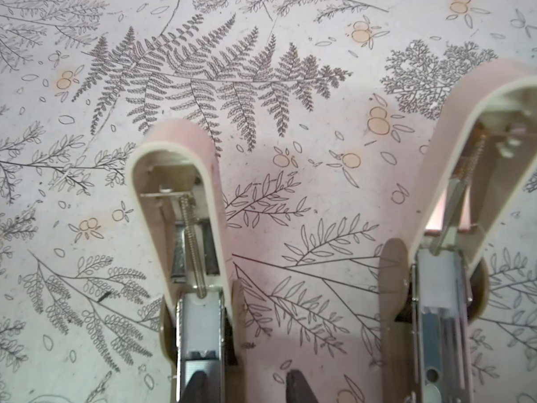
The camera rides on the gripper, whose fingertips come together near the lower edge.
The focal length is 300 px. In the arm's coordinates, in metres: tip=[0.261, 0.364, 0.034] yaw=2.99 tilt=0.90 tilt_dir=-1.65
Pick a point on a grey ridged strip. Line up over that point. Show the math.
Grey ridged strip: pixel (196, 365)
Spot straight below the gripper: (249, 385)
Offset right in the picture ≈ -0.016 m
Offset up in the picture ≈ 0.006 m
Picture right, in the arm's axes = (cos(yaw), sin(yaw)) = (cos(2.99), sin(2.99)) = (-0.989, 0.151)
Picture up, in the arm's axes = (-sin(yaw), cos(yaw)) = (-0.151, -0.989)
Move = offset right * picture right + offset up * picture up = -0.016 * (-0.989, 0.151) + 0.006 * (-0.151, -0.989) = (0.015, -0.008) m
New position = tip + move = (0.261, 0.364) + (0.015, -0.008) = (0.276, 0.356) m
Distance to move = sqrt(0.015^2 + (-0.008)^2) = 0.017 m
Lined up already (within 0.02 m)? 0.017 < 0.02, so yes
